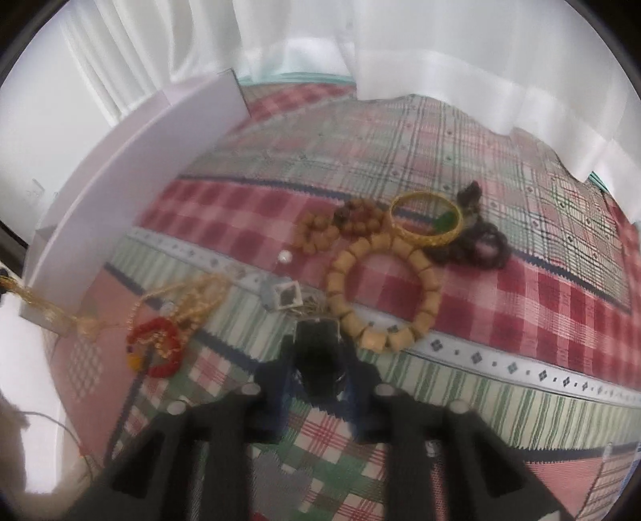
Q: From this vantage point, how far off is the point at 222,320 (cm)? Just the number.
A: 18.8
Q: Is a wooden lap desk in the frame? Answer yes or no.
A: No
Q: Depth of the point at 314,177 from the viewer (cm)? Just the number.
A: 23.7
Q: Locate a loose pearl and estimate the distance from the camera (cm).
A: 284,256, 19.5 cm
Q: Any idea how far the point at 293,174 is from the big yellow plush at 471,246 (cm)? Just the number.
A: Not in frame
